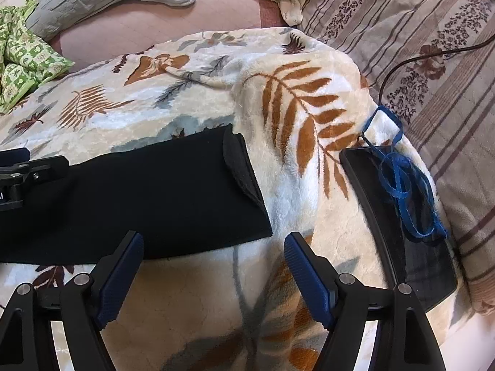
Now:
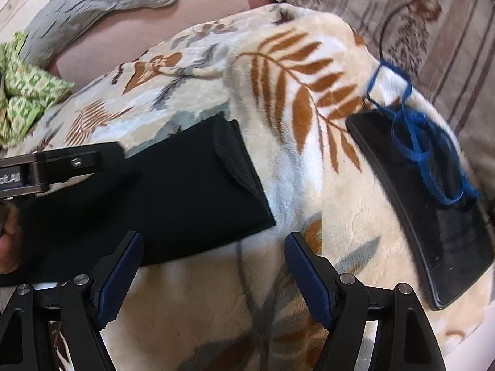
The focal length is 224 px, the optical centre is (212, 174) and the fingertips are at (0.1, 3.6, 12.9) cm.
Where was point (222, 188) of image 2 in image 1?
[227, 195]
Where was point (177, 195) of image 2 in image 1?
[182, 195]
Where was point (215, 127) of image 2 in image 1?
[224, 138]
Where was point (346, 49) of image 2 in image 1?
[351, 89]
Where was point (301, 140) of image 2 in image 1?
[303, 164]
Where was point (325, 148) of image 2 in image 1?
[320, 175]
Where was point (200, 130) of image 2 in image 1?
[208, 139]
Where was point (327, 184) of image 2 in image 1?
[319, 206]
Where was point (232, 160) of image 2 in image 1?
[239, 172]
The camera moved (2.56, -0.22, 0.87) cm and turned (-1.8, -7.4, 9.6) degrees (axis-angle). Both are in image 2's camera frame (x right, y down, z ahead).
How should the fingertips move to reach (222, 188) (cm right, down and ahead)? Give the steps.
Same point in image 1: (227, 195)
Lens distortion: small
Corrected for the turn = (227, 195) rotated by (1.8, 7.4, -9.6) degrees = (259, 183)
Disparity in x = 259 - 222 = 37 px
Pixels from centre = 259 - 212 = 47 px
Depth = (focal length * move right - pixels from centre * move ahead) / disparity = (224 * 2.56 - 47 * 0.87) / 37 = (573.44 - 40.89) / 37 = 532.55 / 37 = 14.4 cm
Right of the camera = (x - centre x) * depth / focal length = (222 - 212) * 14.4 / 224 = 0.6 cm
Down from the camera = (y - centre y) * depth / focal length = (188 - 174) * 14.4 / 224 = 0.9 cm
Offset = (right, down, depth) - fingertips = (0.6, 0.9, 14.4) - (0.1, 3.6, 12.9) = (0.5, -2.7, 1.5) cm
Would the fingertips close on that exact spot? no
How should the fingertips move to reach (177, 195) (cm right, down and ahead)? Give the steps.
Same point in image 1: (182, 195)
Lens distortion: small
Corrected for the turn = (182, 195) rotated by (1.8, 7.4, -9.6) degrees = (214, 190)
Disparity in x = 214 - 177 = 37 px
Pixels from centre = 214 - 212 = 2 px
Depth = (focal length * move right - pixels from centre * move ahead) / disparity = (224 * 2.56 - 2 * 0.87) / 37 = (573.44 - 1.74) / 37 = 571.7 / 37 = 15.5 cm
Right of the camera = (x - centre x) * depth / focal length = (177 - 212) * 15.5 / 224 = -2.4 cm
Down from the camera = (y - centre y) * depth / focal length = (195 - 174) * 15.5 / 224 = 1.5 cm
Offset = (right, down, depth) - fingertips = (-2.4, 1.5, 15.5) - (0.1, 3.6, 12.9) = (-2.5, -2.1, 2.6) cm
Would the fingertips close on that exact spot? no
